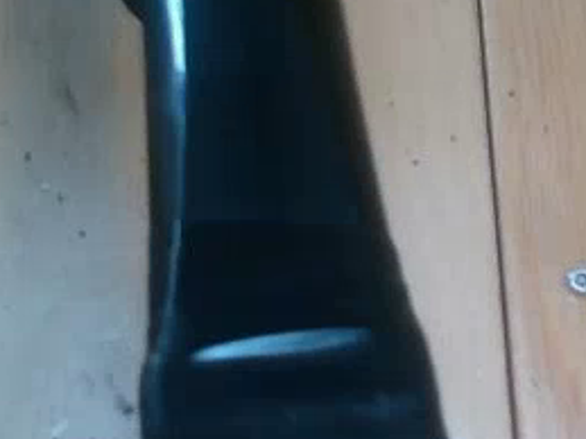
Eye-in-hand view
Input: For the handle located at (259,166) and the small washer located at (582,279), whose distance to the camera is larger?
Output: The small washer.
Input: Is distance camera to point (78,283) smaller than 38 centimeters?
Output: Yep.
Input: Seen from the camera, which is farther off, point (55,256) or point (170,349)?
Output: Point (55,256).
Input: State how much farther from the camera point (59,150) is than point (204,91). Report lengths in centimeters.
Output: 18.2 centimeters.
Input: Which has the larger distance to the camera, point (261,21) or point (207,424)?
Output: Point (261,21).
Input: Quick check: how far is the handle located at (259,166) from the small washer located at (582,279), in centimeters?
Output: 18.8 centimeters.
